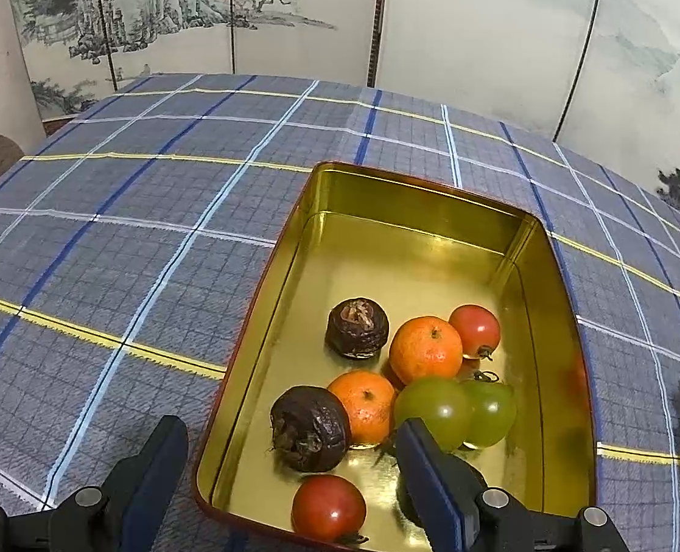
So how far is point <146, 150> from point <18, 349>? In cm, please. A rough figure will do. Spell it out.
=> twenty-six centimetres
What's the camera's distance to point <428, 298>? In cm, please. A rough figure will do. Spell it out.
=> twenty-five centimetres
What's the range from the camera to point <501, 367>? In cm, please. A rough figure will do. Spell it out.
=> twenty-two centimetres
Which one is less deep in the scene, point <18, 349> or point <344, 196>?
=> point <18, 349>
